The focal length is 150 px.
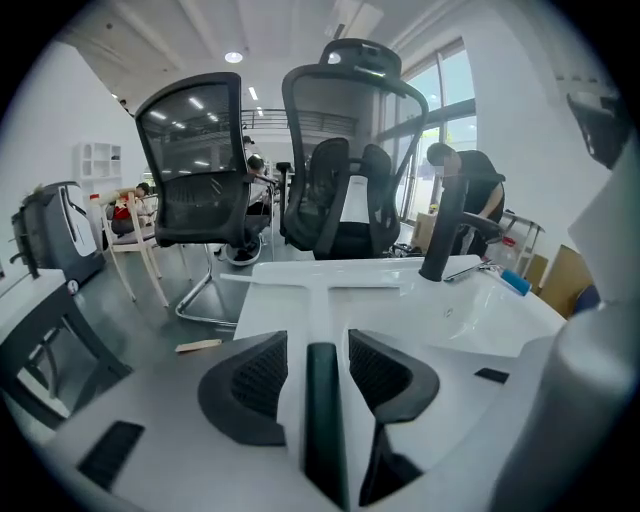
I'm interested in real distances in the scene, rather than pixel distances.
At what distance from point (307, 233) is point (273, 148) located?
545.6 cm

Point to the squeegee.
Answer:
(322, 300)

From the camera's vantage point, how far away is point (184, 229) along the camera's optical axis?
48.3 cm

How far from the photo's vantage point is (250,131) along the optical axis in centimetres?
390.7

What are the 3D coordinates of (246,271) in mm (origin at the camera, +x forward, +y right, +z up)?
(1135, -584, -115)

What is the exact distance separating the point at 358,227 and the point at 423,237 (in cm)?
201.4

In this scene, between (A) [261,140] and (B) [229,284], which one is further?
(A) [261,140]

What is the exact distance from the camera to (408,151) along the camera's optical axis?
1.490 feet

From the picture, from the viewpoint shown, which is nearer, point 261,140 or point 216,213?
point 216,213

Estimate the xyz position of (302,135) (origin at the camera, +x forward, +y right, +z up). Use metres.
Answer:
(0.424, -0.057, 0.409)

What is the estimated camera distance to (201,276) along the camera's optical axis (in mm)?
1025

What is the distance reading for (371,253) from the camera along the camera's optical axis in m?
0.552

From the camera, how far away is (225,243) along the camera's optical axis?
54.2 centimetres

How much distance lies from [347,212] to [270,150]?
18.021ft

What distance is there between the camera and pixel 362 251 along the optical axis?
545 mm

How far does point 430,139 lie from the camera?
2295 millimetres

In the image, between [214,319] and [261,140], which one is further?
[261,140]

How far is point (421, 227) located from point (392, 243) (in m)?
1.889
